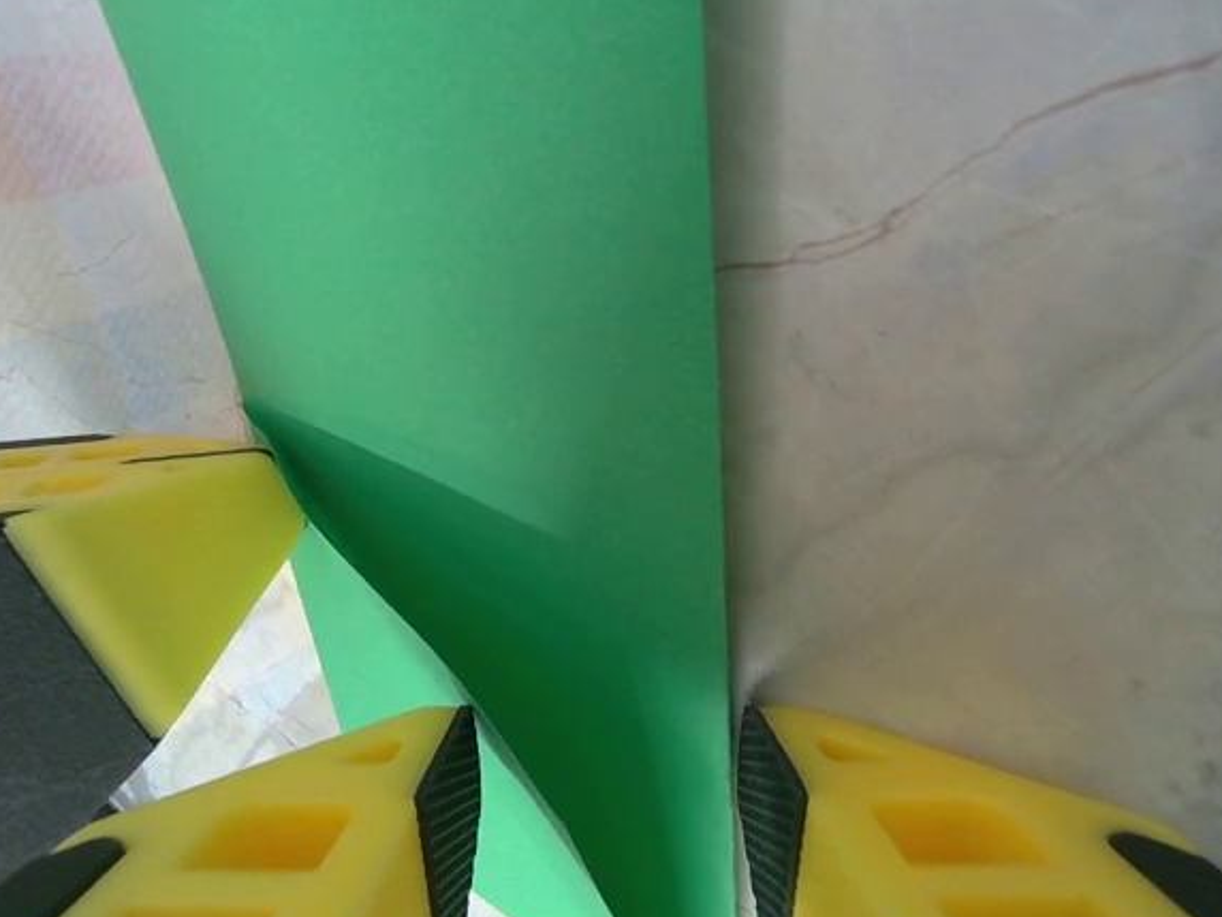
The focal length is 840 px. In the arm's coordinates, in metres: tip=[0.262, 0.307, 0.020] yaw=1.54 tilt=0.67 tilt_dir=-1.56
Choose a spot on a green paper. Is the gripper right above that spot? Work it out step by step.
Green paper: pixel (426, 127)
Spot straight below the gripper: (654, 700)
Offset right in the picture: about -0.028 m
Offset up in the picture: about 0.062 m
Picture right, in the arm's axes = (cos(yaw), sin(yaw)) = (cos(1.54), sin(1.54)) = (0.031, 1.000)
Picture up, in the arm's axes = (-sin(yaw), cos(yaw)) = (-1.000, 0.031)
Move = offset right * picture right + offset up * picture up = -0.028 * (0.031, 1.000) + 0.062 * (-1.000, 0.031) = (-0.063, -0.026) m
New position = tip + move = (0.262, 0.307) + (-0.063, -0.026) = (0.199, 0.281) m
Distance to move = sqrt((-0.063)^2 + (-0.026)^2) = 0.068 m
Lined up (within 0.02 m)? 0.068 >= 0.02, so no
